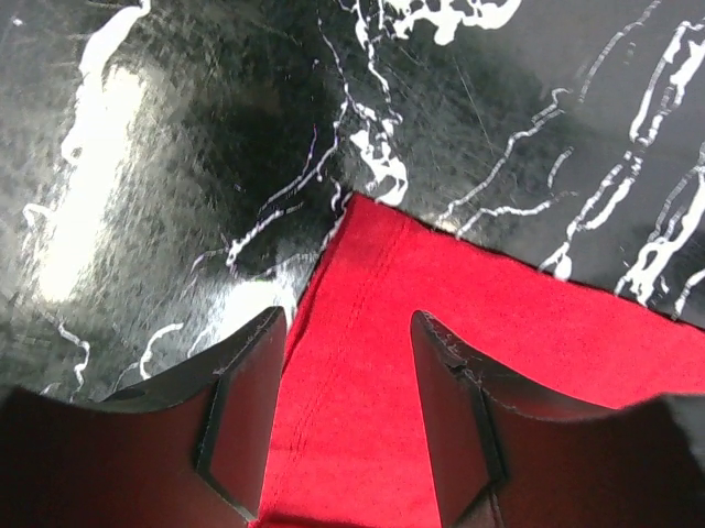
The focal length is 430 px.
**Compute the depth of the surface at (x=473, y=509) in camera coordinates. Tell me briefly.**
That's 0.081m.

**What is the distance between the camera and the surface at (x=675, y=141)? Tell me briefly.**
0.188m from the camera.

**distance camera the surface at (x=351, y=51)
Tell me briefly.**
Somewhere near 0.138m.

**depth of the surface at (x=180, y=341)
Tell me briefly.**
Roughly 0.165m from the viewpoint.

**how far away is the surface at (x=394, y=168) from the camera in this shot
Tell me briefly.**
0.159m from the camera.

